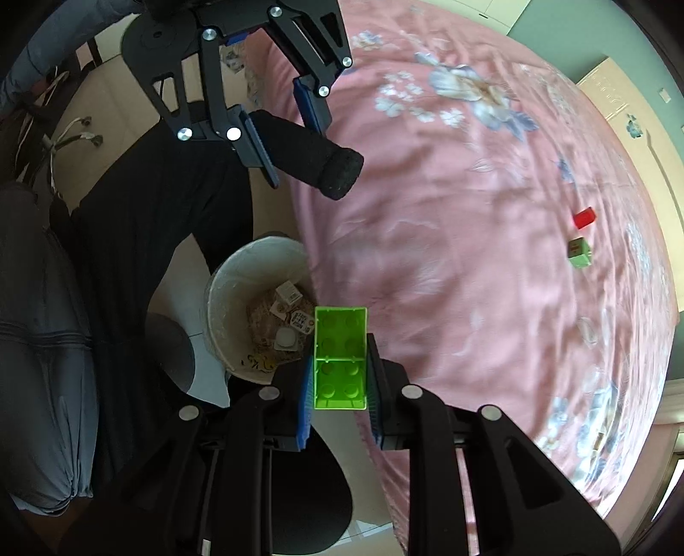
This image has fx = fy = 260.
Depth-wise, which is further back, point (150,221) or point (254,330)?
Answer:
point (254,330)
How far away from the viewer does point (280,422) sit, in metres?
Answer:
around 0.069 meters
If you stretched a string from point (312,304) straight to point (205,161), how long would it be, in metres?
Answer:
around 0.427 meters
Point (366,504) closer than point (205,161)? Answer yes or no.
Answer:
no
Camera-to-point (312,304) range, in metres?
Answer:
around 0.656 meters
I want to know how far point (362,106) is from the camera. Answer in metres.
Answer:
around 0.235 meters
How long would a straight line from point (150,221) to point (366,504) be, in metres?
Answer:
around 0.949 meters
Please estimate how far point (362,106) lies from point (254,330). Answer in metres.
Answer:
around 0.553 meters
